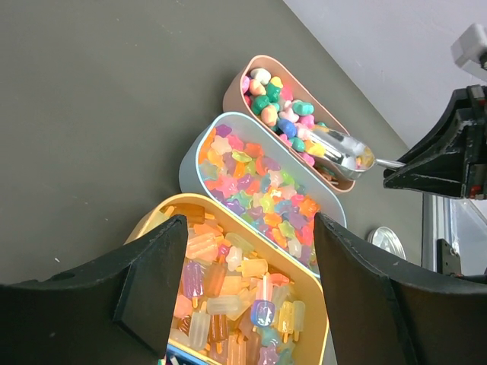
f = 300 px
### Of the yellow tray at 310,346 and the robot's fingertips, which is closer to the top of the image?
The robot's fingertips.

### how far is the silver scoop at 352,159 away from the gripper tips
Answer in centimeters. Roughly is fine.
Approximately 24 cm.

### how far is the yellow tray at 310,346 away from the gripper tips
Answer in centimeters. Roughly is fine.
Approximately 18 cm.

